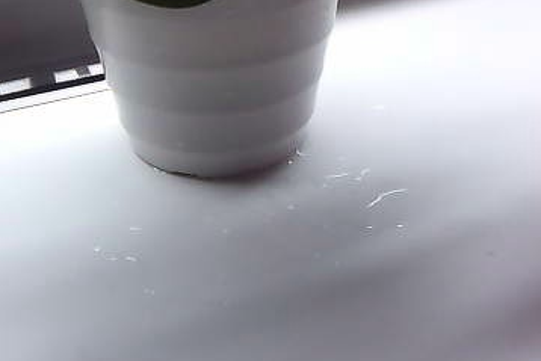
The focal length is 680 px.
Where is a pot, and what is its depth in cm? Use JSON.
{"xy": [212, 80], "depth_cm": 34.7}
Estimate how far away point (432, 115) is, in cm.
44.0
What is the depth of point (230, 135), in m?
0.37
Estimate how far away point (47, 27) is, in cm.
55.9
